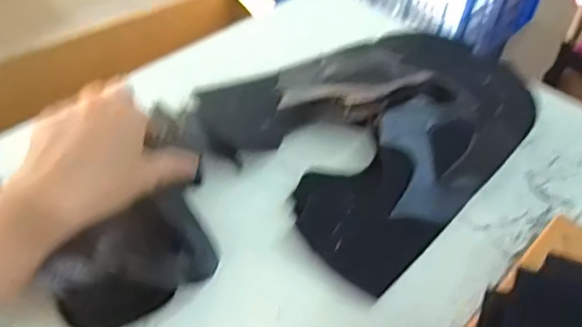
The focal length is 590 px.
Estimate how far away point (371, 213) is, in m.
0.550
